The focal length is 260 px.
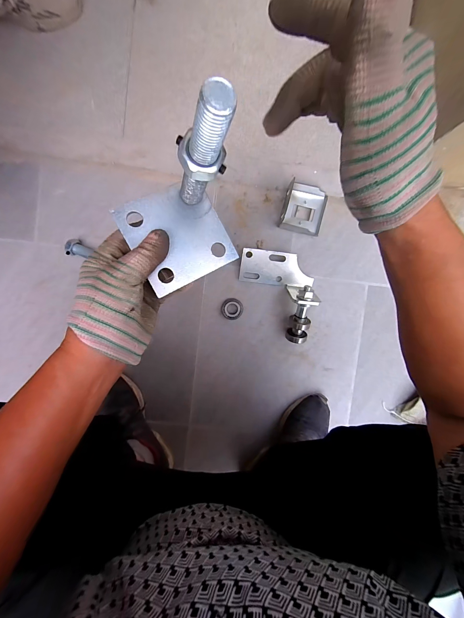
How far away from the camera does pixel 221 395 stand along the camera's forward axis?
0.65 meters

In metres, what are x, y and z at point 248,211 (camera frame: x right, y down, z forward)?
(0.039, -0.233, 0.617)

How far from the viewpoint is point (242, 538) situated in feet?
0.91

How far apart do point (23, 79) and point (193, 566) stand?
87.7 centimetres

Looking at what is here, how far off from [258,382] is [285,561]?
17.10 inches

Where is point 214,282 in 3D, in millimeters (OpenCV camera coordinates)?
(-42, -63, 620)

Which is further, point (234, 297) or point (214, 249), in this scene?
point (234, 297)

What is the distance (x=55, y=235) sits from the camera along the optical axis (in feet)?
1.95

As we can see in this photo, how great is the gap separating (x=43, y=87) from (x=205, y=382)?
739mm

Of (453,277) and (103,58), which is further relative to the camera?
(103,58)

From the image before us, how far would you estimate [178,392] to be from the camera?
0.63m

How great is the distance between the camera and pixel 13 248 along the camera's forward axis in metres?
0.59

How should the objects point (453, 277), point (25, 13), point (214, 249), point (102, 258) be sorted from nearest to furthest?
point (453, 277)
point (102, 258)
point (214, 249)
point (25, 13)

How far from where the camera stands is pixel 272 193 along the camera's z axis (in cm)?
61.2

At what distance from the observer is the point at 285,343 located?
637mm

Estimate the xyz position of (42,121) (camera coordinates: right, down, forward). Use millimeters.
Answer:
(-410, -406, 561)

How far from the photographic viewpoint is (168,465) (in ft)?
1.98

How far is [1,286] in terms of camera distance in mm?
595

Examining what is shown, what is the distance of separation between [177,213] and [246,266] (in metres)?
0.34

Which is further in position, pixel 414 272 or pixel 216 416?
pixel 216 416

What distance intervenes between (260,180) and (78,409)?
0.58 metres

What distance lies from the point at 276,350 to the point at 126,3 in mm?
812

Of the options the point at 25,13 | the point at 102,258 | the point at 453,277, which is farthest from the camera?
the point at 25,13
